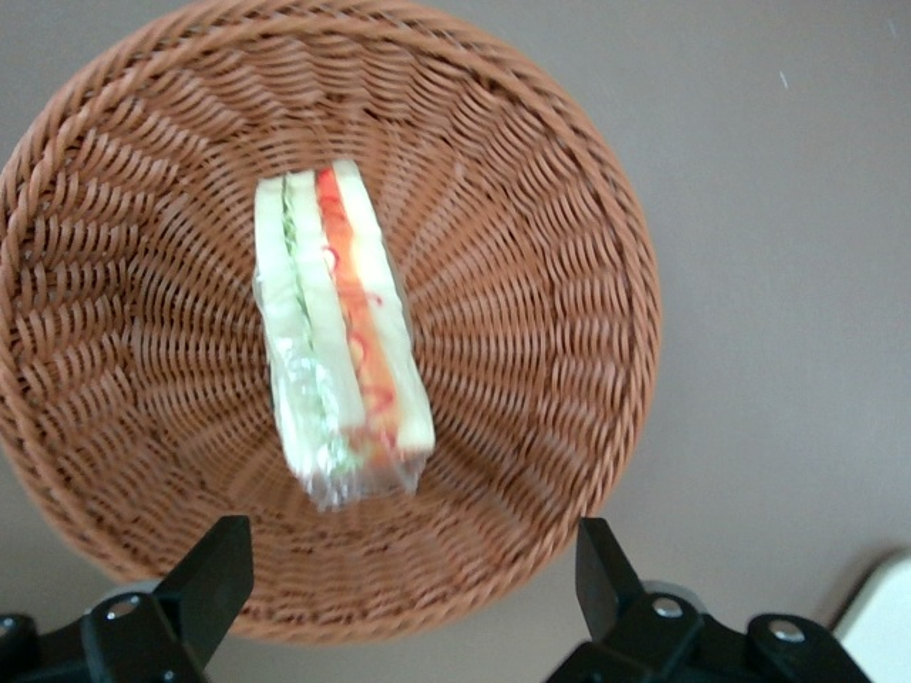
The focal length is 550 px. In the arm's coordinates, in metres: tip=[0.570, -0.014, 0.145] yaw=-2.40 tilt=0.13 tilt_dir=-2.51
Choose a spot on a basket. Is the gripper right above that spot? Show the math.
Basket: pixel (137, 426)
Spot straight below the gripper: (413, 488)
Offset right in the picture: about -0.133 m
Offset up in the picture: about -0.004 m
Picture right, in the arm's axes = (cos(yaw), sin(yaw)) = (cos(-2.40), sin(-2.40)) = (-0.737, -0.675)
Picture up, in the arm's axes = (-sin(yaw), cos(yaw)) = (0.675, -0.737)
Move = offset right * picture right + offset up * picture up = -0.133 * (-0.737, -0.675) + (-0.004) * (0.675, -0.737) = (0.095, 0.093) m
Target = tip + move = (0.570, -0.014) + (0.095, 0.093) = (0.665, 0.079) m
Length of the move = sqrt(0.095^2 + 0.093^2) = 0.133 m
Lined up (within 0.02 m)? 0.133 >= 0.02, so no
